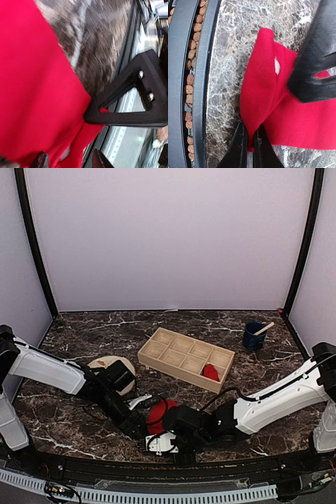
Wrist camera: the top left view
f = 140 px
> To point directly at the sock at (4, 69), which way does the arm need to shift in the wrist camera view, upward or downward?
up
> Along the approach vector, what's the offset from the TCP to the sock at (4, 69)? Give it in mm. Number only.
7
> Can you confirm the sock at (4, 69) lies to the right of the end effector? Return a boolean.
false
